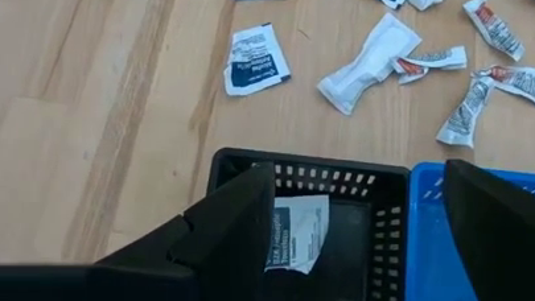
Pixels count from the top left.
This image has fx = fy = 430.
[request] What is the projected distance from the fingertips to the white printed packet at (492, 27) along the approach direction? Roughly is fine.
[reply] Approximately 23 cm.
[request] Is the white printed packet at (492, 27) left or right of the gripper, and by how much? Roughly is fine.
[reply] 13 cm to the right, approximately.
